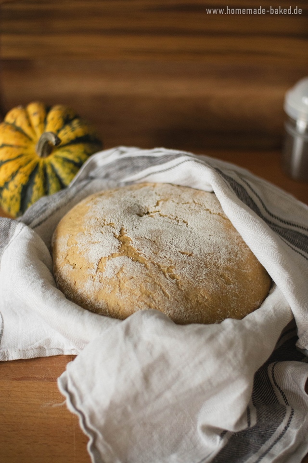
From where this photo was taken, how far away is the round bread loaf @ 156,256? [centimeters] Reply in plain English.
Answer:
Measured from the camera, the round bread loaf @ 156,256 is 67.5 centimeters away.
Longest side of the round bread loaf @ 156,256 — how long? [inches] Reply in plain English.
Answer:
Taking its longest dimension, the round bread loaf @ 156,256 measures about 8.7 inches.
